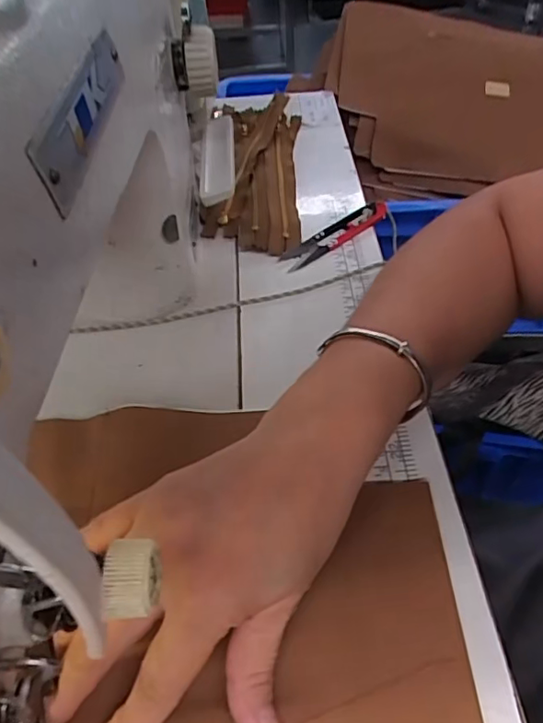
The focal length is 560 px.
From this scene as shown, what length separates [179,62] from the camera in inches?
14.21

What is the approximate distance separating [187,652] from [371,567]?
10.1 centimetres

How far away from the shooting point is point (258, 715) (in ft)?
0.721

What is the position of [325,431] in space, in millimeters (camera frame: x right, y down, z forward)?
(24, 31, 245)

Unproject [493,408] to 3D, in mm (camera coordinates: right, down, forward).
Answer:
(307, 66, 773)

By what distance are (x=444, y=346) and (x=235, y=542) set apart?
0.160 metres

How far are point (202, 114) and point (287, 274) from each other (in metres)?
0.139

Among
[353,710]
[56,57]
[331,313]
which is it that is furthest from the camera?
[331,313]

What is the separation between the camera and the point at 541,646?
38.4 cm

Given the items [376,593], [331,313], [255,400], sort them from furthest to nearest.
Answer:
1. [331,313]
2. [255,400]
3. [376,593]

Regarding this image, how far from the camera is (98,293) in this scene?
1.209 ft

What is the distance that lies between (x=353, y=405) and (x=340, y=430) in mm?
16

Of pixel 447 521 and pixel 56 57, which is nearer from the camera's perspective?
pixel 56 57

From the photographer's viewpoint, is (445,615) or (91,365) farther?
(91,365)

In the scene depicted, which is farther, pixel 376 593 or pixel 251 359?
pixel 251 359

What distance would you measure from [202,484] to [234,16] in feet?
8.710

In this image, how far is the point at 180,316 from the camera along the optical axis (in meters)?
0.394

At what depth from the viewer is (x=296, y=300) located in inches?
15.82

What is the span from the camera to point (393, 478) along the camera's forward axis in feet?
1.008

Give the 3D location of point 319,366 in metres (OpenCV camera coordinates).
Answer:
(0.024, 0.003, 0.280)

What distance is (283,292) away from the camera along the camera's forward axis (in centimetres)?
40.6

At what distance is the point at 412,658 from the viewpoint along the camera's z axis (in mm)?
244

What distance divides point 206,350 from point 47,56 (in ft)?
0.716
